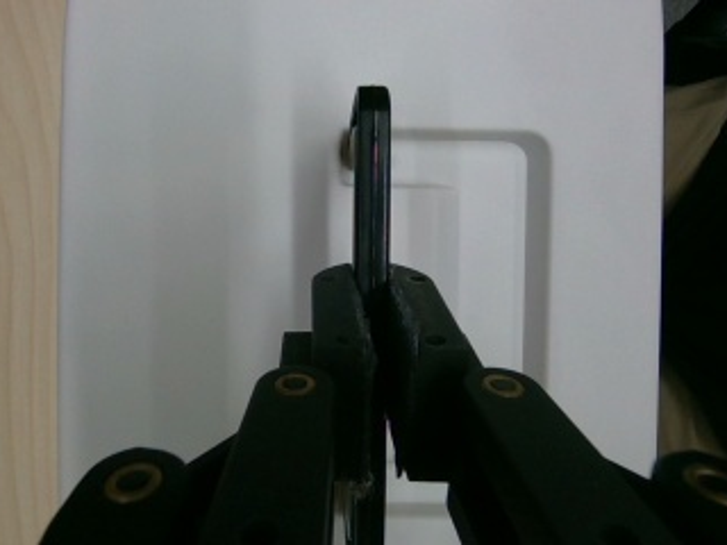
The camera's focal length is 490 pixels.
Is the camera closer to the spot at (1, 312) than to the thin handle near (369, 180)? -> No.
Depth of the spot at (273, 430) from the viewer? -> 6.2 cm.
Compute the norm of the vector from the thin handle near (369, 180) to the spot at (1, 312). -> 29.9 cm.
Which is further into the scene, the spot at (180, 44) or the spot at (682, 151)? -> The spot at (682, 151).
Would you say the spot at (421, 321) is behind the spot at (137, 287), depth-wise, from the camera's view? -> No.
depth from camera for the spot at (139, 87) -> 14.0 cm.
